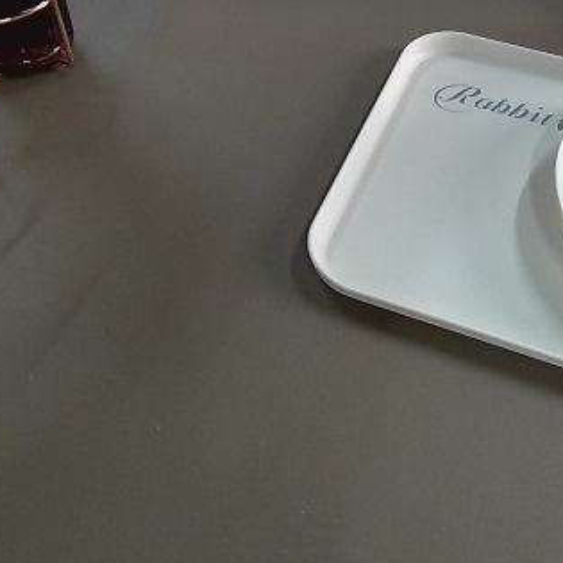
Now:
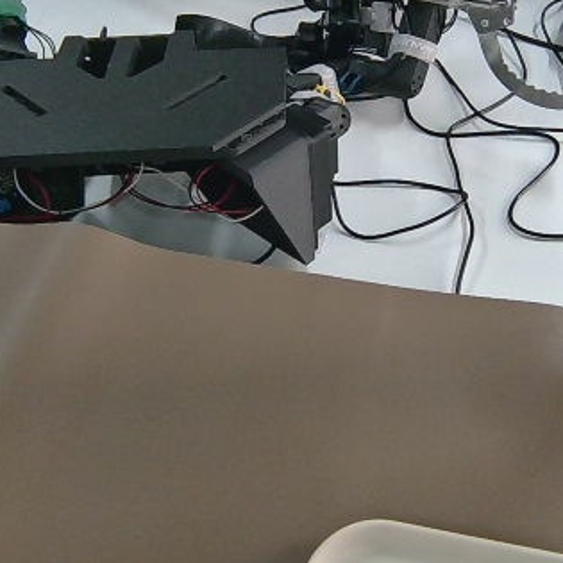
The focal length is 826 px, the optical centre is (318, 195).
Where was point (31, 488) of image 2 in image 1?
[224, 2]
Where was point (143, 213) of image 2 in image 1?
out of view
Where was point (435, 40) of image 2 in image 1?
out of view
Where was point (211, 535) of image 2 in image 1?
[343, 36]
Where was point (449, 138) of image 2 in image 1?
out of view
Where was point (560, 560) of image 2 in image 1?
out of view
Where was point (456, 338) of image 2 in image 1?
out of view
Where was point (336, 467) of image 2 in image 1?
[431, 16]
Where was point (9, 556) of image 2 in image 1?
[210, 30]
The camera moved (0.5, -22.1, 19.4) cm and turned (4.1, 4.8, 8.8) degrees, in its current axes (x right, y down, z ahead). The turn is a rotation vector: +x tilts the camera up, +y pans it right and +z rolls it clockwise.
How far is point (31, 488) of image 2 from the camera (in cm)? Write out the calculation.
In image 1: (224, 2)
Lens distortion: small
Without the rotation = (224, 2) rotated by (-4.1, -4.8, -8.8) degrees = (131, 83)
Shift in y = 83 - 488 = -405 px
Pixels from centre = 83 - 195 = -112 px
Depth = (focal length * move down - pixels from centre * move ahead) / shift = (826 * (-22.1) - (-112) * 19.4) / (-405) = (-18254.6 - (-2172.8)) / (-405) = -16081.8 / (-405) = 39.7 cm
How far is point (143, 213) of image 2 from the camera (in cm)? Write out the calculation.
In image 1: out of view, so can't triangulate
Estimated depth: about 64.9 cm
